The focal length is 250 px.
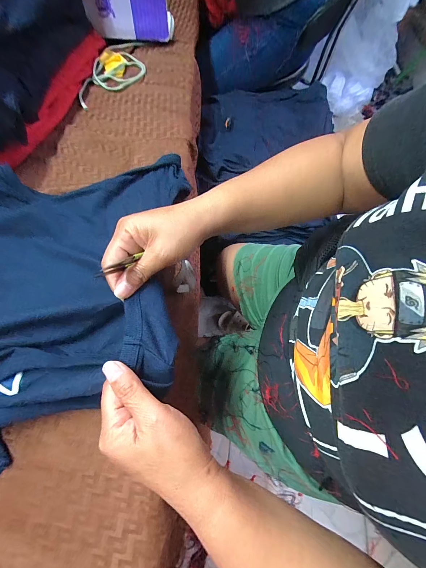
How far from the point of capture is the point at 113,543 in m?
0.237

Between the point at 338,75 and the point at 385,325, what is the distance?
1704mm

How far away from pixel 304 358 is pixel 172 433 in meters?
0.150

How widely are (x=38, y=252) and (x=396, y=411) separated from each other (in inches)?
15.79

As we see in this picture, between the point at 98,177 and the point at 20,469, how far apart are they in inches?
16.53

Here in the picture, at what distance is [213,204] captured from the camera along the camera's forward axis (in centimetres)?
24.1

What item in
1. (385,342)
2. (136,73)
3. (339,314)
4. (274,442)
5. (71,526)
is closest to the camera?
(385,342)

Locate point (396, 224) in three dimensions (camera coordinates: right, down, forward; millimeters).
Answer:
(126, -40, 169)

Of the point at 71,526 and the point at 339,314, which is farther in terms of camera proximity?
the point at 71,526

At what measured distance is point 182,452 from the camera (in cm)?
16.8

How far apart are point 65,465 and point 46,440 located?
3.6 cm

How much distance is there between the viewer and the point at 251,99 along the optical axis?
30.17 inches

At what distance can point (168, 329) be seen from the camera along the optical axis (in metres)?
0.226

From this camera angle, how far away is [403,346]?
14.9cm

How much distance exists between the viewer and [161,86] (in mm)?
510

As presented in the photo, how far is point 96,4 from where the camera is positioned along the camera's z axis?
528mm

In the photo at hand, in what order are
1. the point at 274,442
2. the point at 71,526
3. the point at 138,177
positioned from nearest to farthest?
the point at 71,526
the point at 274,442
the point at 138,177

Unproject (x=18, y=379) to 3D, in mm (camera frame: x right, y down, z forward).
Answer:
(-201, 99, 257)

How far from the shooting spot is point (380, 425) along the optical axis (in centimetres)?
15.1

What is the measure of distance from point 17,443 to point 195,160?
52.2cm

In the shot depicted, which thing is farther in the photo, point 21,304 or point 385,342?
point 21,304

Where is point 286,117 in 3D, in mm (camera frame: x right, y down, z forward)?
(229, -519, 770)

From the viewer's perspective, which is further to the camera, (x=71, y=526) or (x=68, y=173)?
(x=68, y=173)
